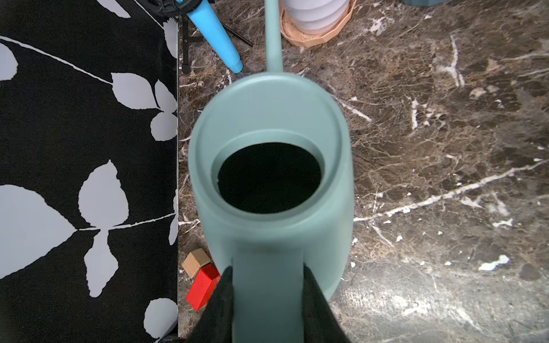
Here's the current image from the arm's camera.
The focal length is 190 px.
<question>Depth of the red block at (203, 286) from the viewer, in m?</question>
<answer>0.317 m</answer>
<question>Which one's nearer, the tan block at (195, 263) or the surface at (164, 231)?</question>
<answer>the tan block at (195, 263)</answer>
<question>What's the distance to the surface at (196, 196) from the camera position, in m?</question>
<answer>0.075 m</answer>
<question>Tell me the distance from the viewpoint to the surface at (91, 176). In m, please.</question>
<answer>0.305 m</answer>
